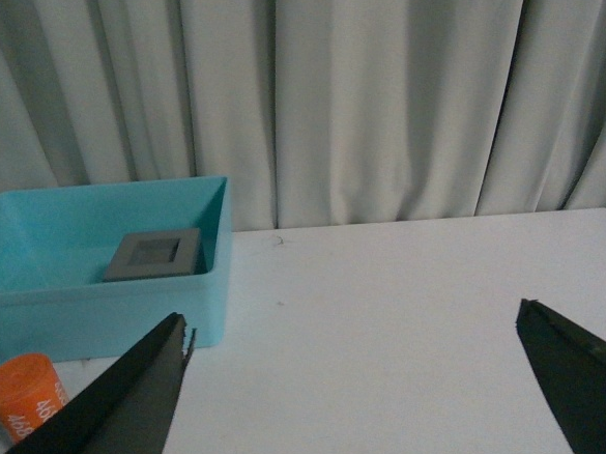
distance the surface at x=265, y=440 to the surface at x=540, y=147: 527 mm
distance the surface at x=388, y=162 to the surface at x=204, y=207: 274 mm
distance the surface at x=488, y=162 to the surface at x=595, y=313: 247 mm
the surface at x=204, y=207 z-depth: 584 mm
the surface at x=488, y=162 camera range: 608 mm
